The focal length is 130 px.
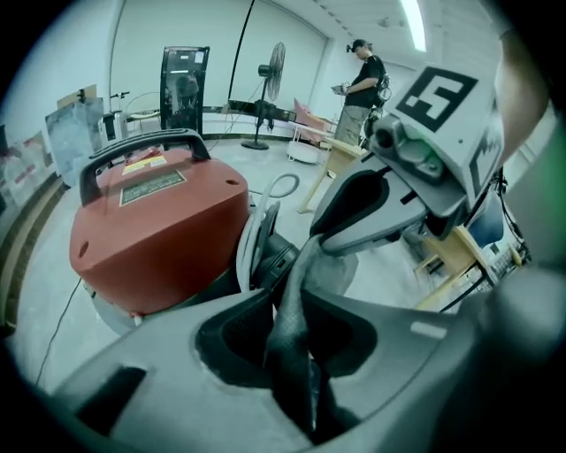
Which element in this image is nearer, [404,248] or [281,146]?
[404,248]

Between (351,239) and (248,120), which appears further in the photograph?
(248,120)

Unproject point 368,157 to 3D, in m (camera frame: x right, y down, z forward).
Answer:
(0.092, -0.068, 0.119)

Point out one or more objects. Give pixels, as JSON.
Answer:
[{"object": "dark grey dust bag", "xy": [292, 336]}, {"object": "cable", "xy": [65, 310]}, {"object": "floor fan", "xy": [269, 80]}, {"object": "red vacuum cleaner", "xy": [159, 230]}, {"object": "person", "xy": [363, 80]}]

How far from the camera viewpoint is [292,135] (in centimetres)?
259.5

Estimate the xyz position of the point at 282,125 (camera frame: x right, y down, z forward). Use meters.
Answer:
(0.012, -1.927, 2.312)

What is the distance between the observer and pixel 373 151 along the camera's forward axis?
0.114 metres

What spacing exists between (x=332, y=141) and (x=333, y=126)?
128.46 inches

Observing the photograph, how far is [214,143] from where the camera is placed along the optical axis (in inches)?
63.23

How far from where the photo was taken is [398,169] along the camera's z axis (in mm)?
90

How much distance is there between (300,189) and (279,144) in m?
1.600

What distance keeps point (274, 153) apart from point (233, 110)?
3.914 ft

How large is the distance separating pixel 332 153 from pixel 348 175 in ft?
1.757

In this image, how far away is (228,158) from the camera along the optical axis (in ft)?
4.165

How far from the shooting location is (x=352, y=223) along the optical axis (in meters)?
0.110

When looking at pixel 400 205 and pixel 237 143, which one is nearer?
pixel 400 205

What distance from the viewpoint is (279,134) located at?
2.403 meters

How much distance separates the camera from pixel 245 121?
6.115 ft
